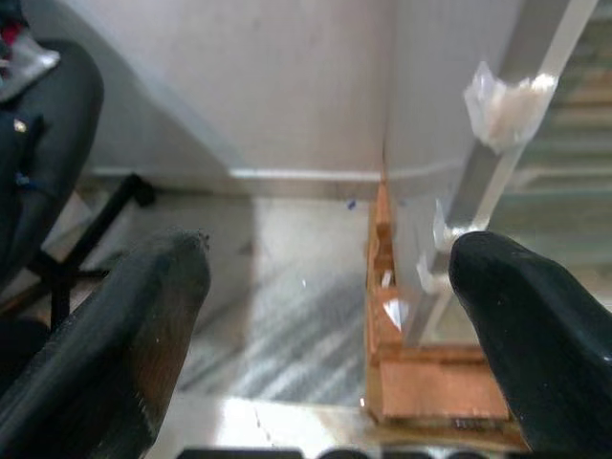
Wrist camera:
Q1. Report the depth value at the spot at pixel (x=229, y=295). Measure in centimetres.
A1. 89cm.

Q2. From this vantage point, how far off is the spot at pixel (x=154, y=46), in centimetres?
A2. 71cm.

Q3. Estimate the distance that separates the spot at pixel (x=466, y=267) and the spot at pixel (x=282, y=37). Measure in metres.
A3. 0.68m.

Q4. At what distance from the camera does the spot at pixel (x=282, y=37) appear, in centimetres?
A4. 67cm.

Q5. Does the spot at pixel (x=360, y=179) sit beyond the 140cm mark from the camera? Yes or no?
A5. No.

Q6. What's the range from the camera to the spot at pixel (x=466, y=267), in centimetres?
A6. 9cm.

